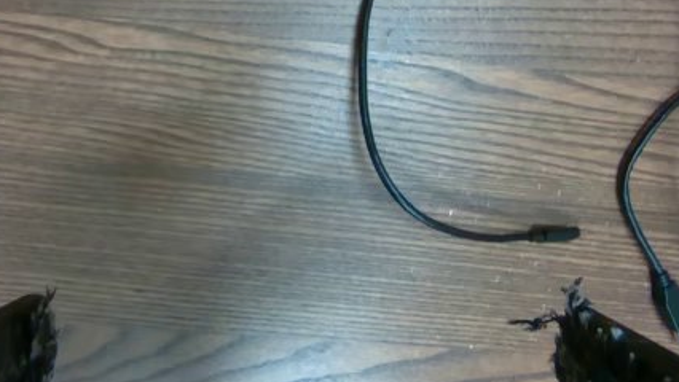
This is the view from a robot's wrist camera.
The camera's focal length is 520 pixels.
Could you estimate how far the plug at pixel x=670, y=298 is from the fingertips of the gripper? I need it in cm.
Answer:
30
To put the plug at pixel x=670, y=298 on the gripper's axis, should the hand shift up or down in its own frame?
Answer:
down
